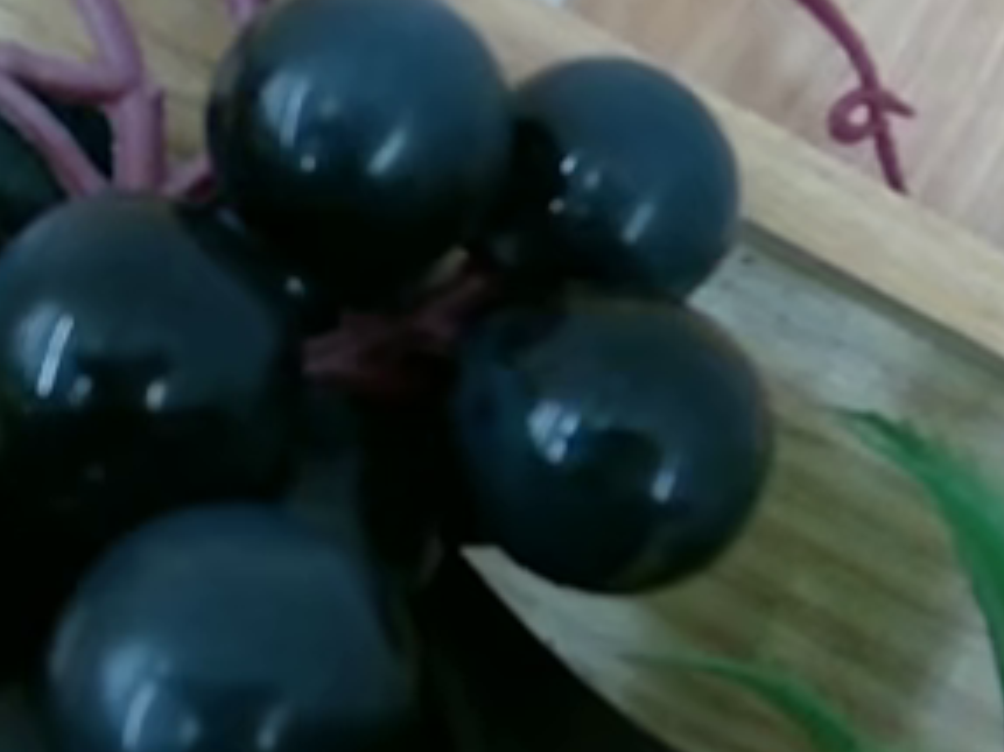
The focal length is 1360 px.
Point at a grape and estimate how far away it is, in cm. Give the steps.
Location: (194, 376)
Opposite edges: (81, 199), (170, 505)
Size in pixels = √((170 − 81)² + (505 − 199)²) = 319 px
Physical size ≈ 1.9 cm
Depth = focal length × physical size ÷ size in pixels = 1360 × 1.9 ÷ 319 = 8.1 cm
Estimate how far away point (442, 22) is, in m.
0.084
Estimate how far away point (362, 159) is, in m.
0.081
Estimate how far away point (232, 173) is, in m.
0.085
